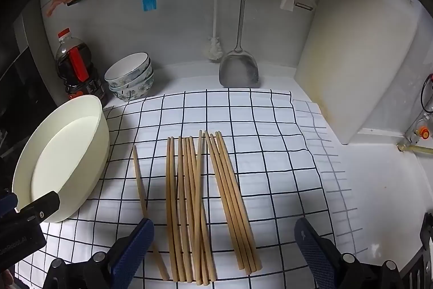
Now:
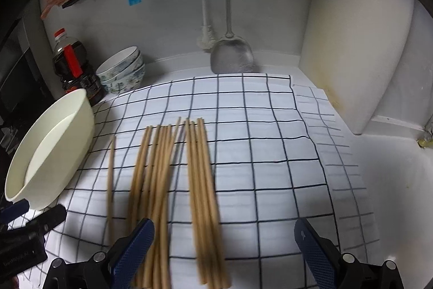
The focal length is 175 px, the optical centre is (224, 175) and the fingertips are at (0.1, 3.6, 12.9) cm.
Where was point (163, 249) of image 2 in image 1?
[206, 247]
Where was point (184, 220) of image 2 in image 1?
[219, 221]
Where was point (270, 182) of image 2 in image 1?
[282, 188]
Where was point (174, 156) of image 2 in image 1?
[202, 167]
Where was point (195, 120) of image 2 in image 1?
[213, 133]
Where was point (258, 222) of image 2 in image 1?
[276, 218]
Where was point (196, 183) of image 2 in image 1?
[226, 190]
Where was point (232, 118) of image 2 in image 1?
[245, 132]
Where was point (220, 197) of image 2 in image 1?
[245, 201]
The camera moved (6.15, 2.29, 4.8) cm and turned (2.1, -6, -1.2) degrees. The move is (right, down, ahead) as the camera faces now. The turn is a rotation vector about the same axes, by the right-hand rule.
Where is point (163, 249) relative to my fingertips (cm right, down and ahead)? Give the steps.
Same point in image 1: (206, 247)
Lens distortion: too large to triangulate
Estimated depth ≈ 16.4 cm
Right of the camera ≈ -6.4 cm
Down from the camera ≈ 7.8 cm
From the fingertips = (right, down, depth) - fingertips = (-6.4, 7.8, 16.4) - (0.1, 3.6, 12.9) = (-6.5, 4.2, 3.5) cm
Between the fingers? no
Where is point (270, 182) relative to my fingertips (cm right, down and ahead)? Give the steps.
Same point in image 1: (282, 188)
Lens distortion: small
Corrected for the turn = (282, 188) rotated by (-2.1, 6, 1.2) degrees = (303, 197)
Disparity in x = 303 - 270 = 33 px
Pixels from centre = 303 - 224 = 79 px
Depth = (focal length * move right - pixels from centre * move ahead) / disparity = (175 * 6.15 - 79 * 4.8) / 33 = (1076.25 - 379.2) / 33 = 697.05 / 33 = 21.1 cm
Right of the camera ≈ 5.8 cm
Down from the camera ≈ 0.9 cm
From the fingertips = (right, down, depth) - fingertips = (5.8, 0.9, 21.1) - (0.1, 3.6, 12.9) = (5.7, -2.7, 8.2) cm
Between the fingers? no
